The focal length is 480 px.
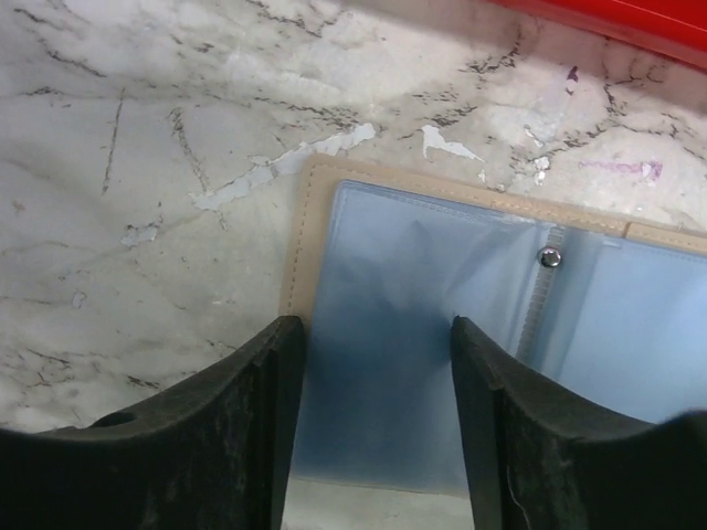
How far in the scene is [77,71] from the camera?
14.8cm

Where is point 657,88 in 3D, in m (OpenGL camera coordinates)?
(0.093, 0.054, -0.138)

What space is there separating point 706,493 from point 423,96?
0.13 m

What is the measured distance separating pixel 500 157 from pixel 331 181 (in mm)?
53

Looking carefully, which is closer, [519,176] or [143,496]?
[143,496]

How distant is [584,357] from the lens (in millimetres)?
153

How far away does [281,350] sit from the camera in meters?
0.12

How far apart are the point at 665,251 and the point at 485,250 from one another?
5.9cm

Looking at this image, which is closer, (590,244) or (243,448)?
(243,448)

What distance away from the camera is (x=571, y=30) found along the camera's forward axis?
137 mm

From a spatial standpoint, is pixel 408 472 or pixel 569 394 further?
pixel 408 472

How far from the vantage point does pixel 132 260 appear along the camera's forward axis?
157 mm

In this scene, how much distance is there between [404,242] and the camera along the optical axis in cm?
15.0

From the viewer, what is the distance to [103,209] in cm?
15.5

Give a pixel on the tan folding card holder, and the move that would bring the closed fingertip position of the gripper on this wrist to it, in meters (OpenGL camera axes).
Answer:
[609, 321], offset (0.077, 0.001, -0.002)

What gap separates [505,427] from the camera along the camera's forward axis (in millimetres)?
74

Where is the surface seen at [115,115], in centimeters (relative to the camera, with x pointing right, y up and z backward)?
(-7.1, 4.5, -14.9)

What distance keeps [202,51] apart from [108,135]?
0.126ft

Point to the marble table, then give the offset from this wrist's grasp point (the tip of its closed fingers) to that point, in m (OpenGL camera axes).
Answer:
(88, 166), offset (-0.088, 0.050, -0.004)
